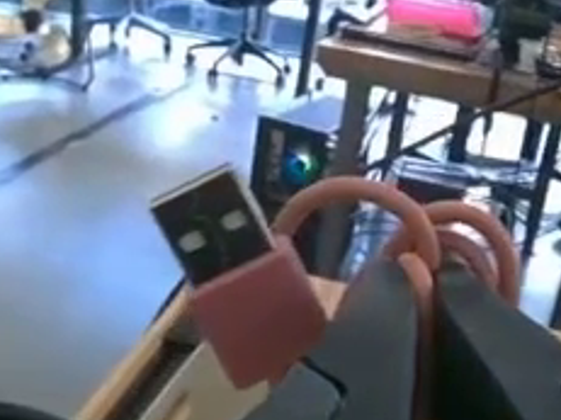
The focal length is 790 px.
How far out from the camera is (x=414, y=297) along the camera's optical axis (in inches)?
3.66

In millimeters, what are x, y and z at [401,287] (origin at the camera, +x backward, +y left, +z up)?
(-96, -15, -9)

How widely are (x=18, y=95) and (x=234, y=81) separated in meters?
1.125

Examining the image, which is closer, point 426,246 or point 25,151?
point 426,246

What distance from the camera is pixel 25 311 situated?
2.079 meters

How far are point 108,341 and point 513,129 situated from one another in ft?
6.481

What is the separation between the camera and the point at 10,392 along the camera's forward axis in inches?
70.19

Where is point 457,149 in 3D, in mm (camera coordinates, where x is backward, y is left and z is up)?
(-3171, -731, 250)

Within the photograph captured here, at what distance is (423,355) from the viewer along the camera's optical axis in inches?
3.47

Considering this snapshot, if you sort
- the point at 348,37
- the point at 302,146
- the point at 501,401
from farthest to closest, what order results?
1. the point at 302,146
2. the point at 348,37
3. the point at 501,401

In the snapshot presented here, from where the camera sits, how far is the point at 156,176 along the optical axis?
10.100ft

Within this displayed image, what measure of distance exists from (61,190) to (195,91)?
1.495m

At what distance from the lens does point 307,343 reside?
119 mm

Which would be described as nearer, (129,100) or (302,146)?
(302,146)

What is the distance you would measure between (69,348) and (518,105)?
1.197 metres

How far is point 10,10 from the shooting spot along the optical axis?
3792 millimetres

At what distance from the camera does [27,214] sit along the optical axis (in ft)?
8.609

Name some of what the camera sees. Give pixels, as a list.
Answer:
- pink USB cable (295, 280)
